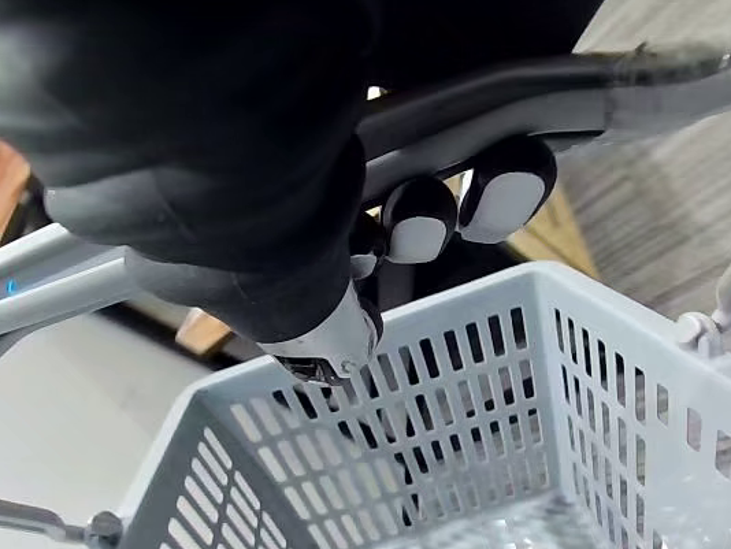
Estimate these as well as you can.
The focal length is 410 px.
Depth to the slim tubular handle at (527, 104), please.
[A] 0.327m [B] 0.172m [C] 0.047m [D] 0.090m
[D]
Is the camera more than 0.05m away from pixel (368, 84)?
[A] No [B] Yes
[B]
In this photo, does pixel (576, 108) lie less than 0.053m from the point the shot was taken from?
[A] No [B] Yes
[A]
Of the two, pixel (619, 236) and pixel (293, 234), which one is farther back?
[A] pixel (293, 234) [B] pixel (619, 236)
[B]
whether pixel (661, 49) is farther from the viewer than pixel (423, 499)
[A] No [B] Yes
[A]
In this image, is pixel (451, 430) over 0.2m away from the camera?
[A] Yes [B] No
[A]
